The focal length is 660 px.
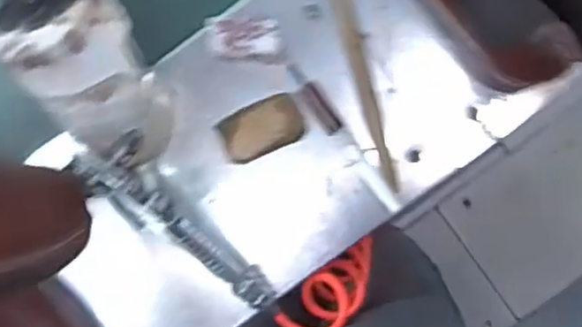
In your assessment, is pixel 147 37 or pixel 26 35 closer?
pixel 26 35

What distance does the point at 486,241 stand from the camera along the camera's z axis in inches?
54.43

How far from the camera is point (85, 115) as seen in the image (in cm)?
51.6

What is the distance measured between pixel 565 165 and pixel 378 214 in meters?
0.935

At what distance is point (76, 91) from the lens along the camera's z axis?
1.612 feet

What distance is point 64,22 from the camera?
0.471 m

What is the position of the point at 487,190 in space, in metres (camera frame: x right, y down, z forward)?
(0.421, 0.058, 1.383)

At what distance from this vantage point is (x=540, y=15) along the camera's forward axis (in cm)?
44.8

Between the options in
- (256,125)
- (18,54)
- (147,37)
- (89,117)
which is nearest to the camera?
(18,54)

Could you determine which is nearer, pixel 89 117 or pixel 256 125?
pixel 89 117

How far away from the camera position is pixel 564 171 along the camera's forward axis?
4.473ft

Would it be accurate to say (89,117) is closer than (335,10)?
Yes

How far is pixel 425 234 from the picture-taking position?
4.573 feet

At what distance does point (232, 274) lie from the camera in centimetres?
56.5

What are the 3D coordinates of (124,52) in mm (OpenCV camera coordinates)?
(-122, -81, 516)

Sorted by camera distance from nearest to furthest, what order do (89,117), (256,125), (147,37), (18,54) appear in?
(18,54), (89,117), (256,125), (147,37)

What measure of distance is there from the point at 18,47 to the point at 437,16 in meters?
0.324

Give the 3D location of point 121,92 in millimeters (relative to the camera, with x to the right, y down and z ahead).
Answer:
(-126, -52, 520)

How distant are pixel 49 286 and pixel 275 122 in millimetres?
236

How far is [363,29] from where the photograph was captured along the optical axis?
588 mm

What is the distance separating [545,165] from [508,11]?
97.2 centimetres

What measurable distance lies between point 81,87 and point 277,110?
0.533 feet

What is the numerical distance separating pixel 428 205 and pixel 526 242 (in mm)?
226
